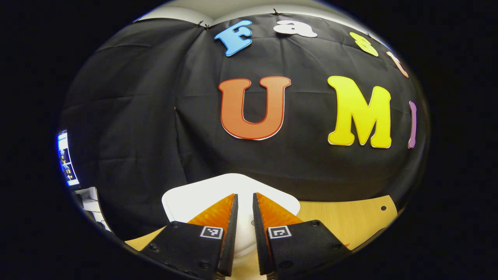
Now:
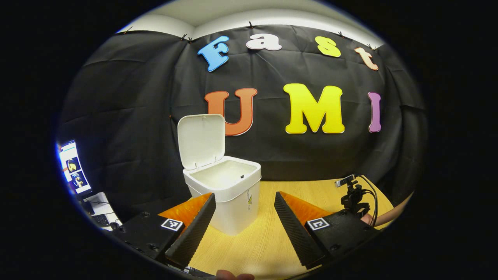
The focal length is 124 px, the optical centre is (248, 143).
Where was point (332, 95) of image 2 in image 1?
[381, 98]
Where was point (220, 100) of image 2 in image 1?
[239, 91]
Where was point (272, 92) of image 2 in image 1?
[312, 84]
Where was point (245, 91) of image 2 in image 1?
[274, 80]
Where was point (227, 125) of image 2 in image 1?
[246, 124]
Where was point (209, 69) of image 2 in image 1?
[227, 53]
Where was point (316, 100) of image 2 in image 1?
[367, 102]
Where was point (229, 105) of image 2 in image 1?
[251, 98]
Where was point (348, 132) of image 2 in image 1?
[393, 147]
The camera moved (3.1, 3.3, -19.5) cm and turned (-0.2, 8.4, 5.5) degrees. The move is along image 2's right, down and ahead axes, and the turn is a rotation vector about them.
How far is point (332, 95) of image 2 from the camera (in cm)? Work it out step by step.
In image 1: (381, 98)
Lens distortion: too large to triangulate
Estimated depth ≈ 51.2 cm
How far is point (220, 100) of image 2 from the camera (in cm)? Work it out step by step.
In image 1: (239, 91)
Lens distortion: too large to triangulate
Estimated depth ≈ 67.6 cm
